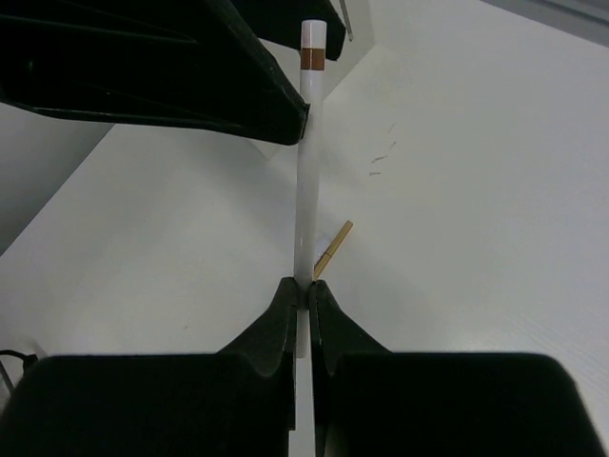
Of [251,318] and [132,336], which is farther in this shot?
[132,336]

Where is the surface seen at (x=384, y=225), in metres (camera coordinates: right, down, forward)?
(0.073, -0.008, 0.373)

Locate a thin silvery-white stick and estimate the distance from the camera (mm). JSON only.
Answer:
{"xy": [308, 162], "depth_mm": 127}

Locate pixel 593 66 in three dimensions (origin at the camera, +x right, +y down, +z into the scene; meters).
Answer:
(0.272, -0.161, 0.357)

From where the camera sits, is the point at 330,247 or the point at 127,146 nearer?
the point at 330,247

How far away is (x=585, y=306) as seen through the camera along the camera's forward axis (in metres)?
0.303

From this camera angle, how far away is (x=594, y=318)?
0.299 m

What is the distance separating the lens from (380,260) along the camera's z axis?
0.364 meters

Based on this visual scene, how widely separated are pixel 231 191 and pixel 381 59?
23.1 cm

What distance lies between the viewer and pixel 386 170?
1.276ft

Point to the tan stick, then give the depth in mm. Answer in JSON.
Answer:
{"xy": [333, 250], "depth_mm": 377}

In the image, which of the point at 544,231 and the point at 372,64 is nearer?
the point at 544,231

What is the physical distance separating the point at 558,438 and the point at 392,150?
0.384m

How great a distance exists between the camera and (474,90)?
0.386m

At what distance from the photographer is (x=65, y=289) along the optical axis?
1.534 feet

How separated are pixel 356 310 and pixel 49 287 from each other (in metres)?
0.400

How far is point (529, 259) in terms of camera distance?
325 mm

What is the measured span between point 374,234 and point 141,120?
29.1 centimetres

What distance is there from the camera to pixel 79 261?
47.4cm
